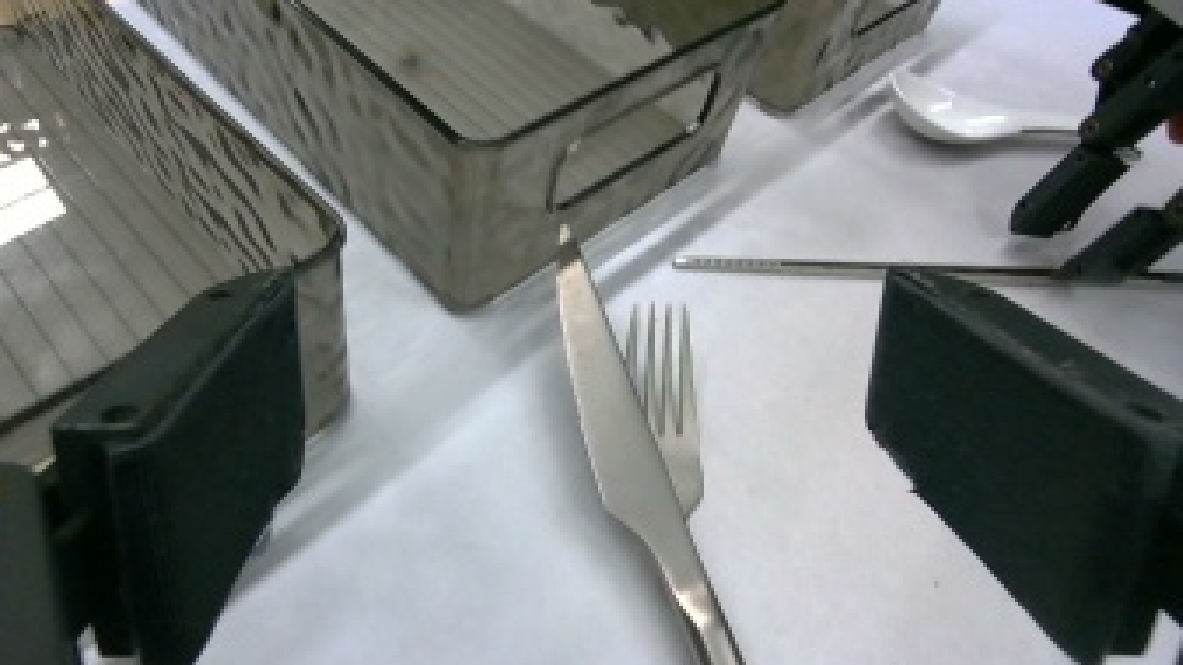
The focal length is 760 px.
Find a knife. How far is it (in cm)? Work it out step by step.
Location: (635, 484)
Endpoints: (597, 471), (656, 448)
Apparent size = sqrt((656 - 597)**2 + (471 - 448)**2) = 63 px
True size ~ 1.8 cm
Distance = focal length * true size / apparent size = 760 * 1.8 / 63 = 21.7 cm
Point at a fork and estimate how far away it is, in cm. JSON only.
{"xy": [670, 404], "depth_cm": 24.4}
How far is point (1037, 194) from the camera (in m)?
0.30
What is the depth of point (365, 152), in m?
0.25
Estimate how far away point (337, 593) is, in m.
0.20
